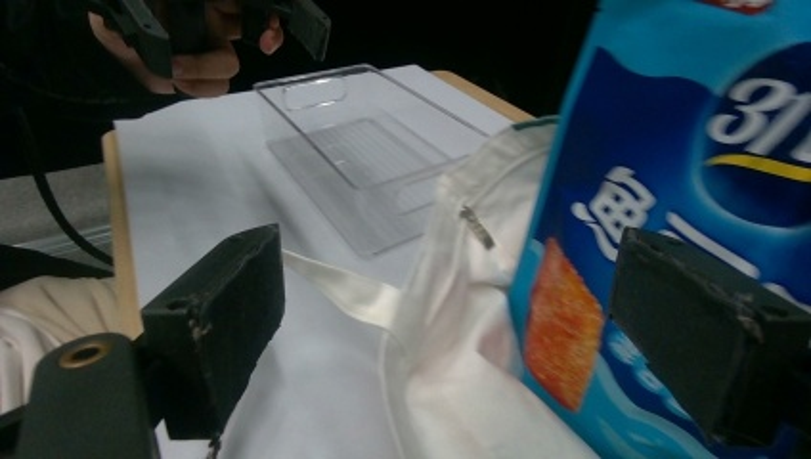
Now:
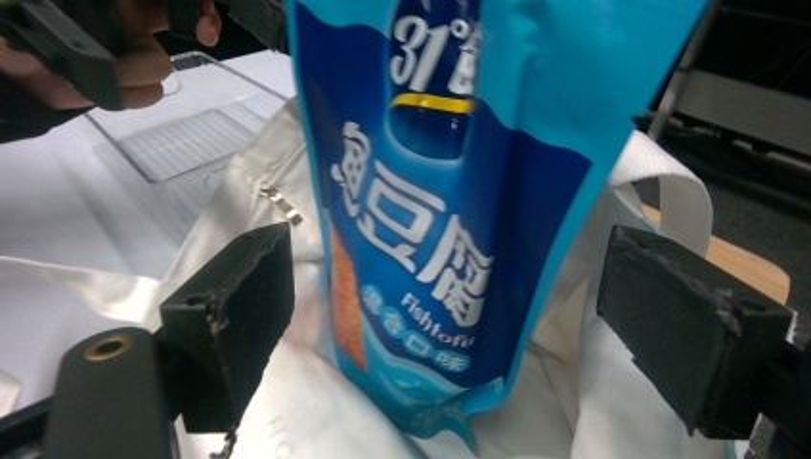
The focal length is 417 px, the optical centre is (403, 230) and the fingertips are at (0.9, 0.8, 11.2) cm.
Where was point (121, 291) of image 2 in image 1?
[369, 294]
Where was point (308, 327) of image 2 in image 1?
[502, 355]
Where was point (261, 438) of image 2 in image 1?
out of view
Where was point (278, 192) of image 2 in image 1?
[475, 214]
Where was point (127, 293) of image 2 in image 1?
[374, 297]
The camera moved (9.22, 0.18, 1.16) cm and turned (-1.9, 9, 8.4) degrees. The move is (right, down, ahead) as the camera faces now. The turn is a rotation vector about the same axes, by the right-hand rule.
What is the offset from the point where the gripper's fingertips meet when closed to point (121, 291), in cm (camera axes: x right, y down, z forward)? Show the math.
Match in image 1: (369, 294)
Lens distortion: small
With the camera's turn undone = (369, 294) rotated by (1.9, -9, -8.4) degrees = (311, 290)
Parallax in x = 311 − 121 = 190 px
Pixels from centre = 311 − 403 = -92 px
Depth = (focal length × move right − pixels from centre × move ahead) ÷ parallax = (417 × 9.22 − (-92) × 1.16) ÷ 190 = (3844.74 − (-106.72)) ÷ 190 = 3951.46 ÷ 190 = 20.8 cm
Right of the camera ≈ -14.3 cm
Down from the camera ≈ 3.1 cm
Offset = (right, down, depth) − fingertips = (-14.3, 3.1, 20.8) − (0.9, 0.8, 11.2) = (-15.2, 2.3, 9.6) cm
Between the fingers? no
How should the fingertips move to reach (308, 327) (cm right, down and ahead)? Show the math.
Match in image 1: (502, 355)
Lens distortion: small
With the camera's turn undone = (502, 355) rotated by (1.9, -9, -8.4) degrees = (450, 326)
Parallax in x = 450 − 308 = 142 px
Pixels from centre = 450 − 403 = 47 px
Depth = (focal length × move right − pixels from centre × move ahead) ÷ parallax = (417 × 9.22 − 47 × 1.16) ÷ 142 = (3844.74 − 54.52) ÷ 142 = 3790.22 ÷ 142 = 26.7 cm
Right of the camera = (x − centre x) × depth ÷ focal length = (308 − 403) × 26.7 ÷ 417 = -6.1 cm
Down from the camera = (y − centre y) × depth ÷ focal length = (327 − 230) × 26.7 ÷ 417 = 6.2 cm
Offset = (right, down, depth) − fingertips = (-6.1, 6.2, 26.7) − (0.9, 0.8, 11.2) = (-7.0, 5.4, 15.5) cm
Between the fingers? no
